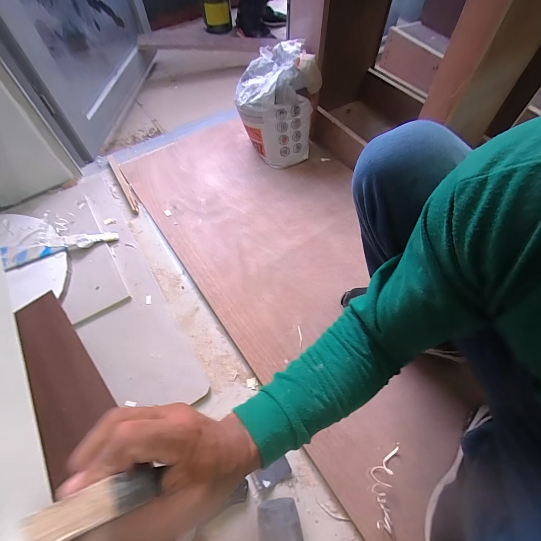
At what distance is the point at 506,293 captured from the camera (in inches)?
8.22

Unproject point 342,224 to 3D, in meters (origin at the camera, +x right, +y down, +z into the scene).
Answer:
(0.205, -0.132, 0.812)

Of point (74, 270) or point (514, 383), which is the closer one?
point (514, 383)

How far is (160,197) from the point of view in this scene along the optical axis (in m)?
0.90

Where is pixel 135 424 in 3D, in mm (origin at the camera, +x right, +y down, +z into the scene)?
(-98, 111, 205)

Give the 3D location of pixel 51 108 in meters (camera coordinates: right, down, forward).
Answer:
(-0.672, -0.495, 0.868)

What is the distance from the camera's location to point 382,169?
307mm

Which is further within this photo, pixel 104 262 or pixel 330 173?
pixel 330 173

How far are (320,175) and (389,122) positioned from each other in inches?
20.69

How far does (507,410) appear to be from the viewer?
1.128ft

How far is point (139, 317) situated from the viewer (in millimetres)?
678

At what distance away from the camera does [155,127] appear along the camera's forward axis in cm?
131.0

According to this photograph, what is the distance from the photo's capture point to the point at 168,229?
82.6 centimetres

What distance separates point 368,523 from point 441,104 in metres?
0.76

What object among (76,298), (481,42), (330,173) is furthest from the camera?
(330,173)

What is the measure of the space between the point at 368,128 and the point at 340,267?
0.76 meters

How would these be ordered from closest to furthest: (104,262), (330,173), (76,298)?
(76,298) < (104,262) < (330,173)

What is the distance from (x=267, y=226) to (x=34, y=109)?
28.97 inches

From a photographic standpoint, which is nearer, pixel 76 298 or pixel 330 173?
pixel 76 298

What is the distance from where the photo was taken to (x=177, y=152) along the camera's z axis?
40.84 inches

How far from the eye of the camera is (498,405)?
0.36 metres

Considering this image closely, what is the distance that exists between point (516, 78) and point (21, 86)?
125.1 cm

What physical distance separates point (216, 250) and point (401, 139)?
0.56 meters
